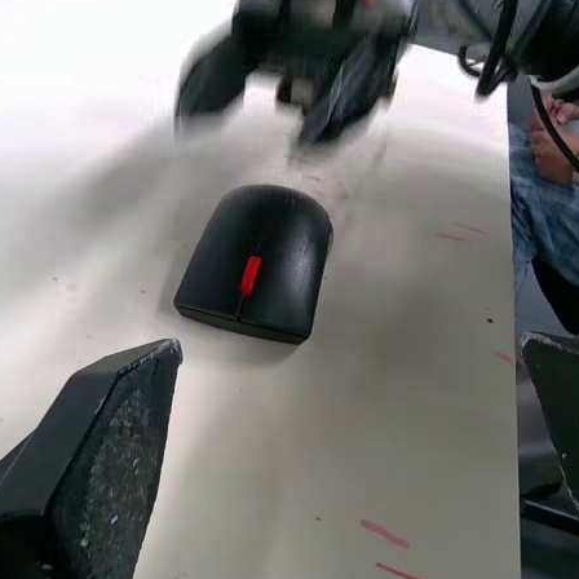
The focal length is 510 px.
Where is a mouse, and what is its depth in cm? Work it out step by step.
Pixel: (253, 275)
Endpoints: (198, 244), (322, 275)
Size in pixels = √((322 - 198)² + (275 - 244)²) = 128 px
Physical size ≈ 5.6 cm
Depth = focal length · physical size / size in pixels = 510 · 5.6 / 128 = 22.3 cm
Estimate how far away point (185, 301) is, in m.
0.205
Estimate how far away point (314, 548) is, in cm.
15.3
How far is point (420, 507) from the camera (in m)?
0.170
